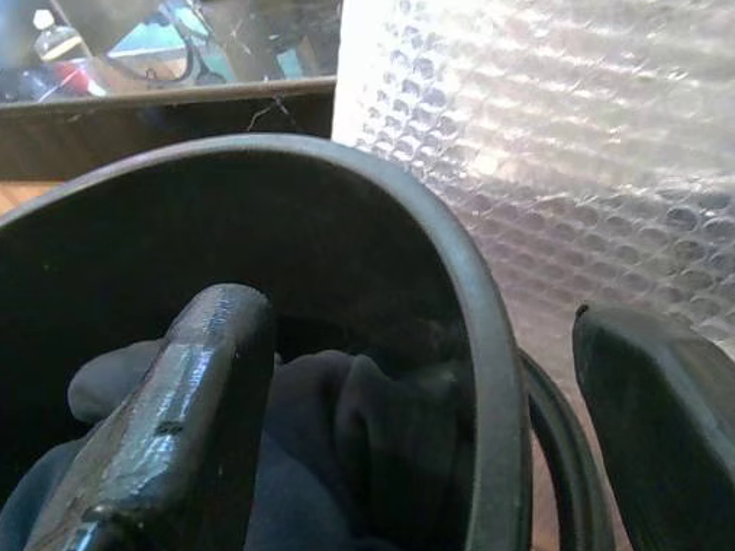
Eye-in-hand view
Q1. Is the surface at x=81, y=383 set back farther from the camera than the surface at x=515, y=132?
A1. yes

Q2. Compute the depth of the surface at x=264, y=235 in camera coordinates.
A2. I'd estimate 10.6 inches.

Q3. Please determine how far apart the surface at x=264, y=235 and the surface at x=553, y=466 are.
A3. About 6.8 inches apart.

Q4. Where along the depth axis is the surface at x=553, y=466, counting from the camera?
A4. The depth is 5.3 inches.

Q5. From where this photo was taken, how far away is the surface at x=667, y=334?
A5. Approximately 3.1 inches.

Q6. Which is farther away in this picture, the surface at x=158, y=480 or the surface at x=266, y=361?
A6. The surface at x=266, y=361 is further.

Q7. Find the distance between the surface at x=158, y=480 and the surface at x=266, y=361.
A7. That's roughly 1.4 inches.

